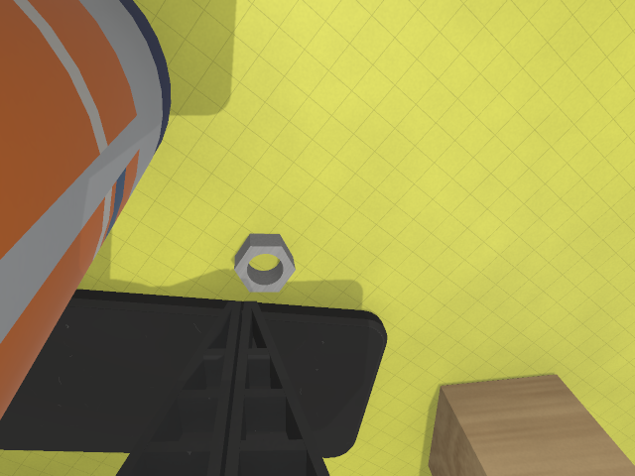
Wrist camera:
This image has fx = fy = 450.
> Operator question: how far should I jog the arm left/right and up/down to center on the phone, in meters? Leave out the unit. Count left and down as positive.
+0.032, +0.024
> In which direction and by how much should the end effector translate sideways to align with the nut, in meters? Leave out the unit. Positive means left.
-0.007
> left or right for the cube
right
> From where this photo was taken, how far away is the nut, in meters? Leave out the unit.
0.143
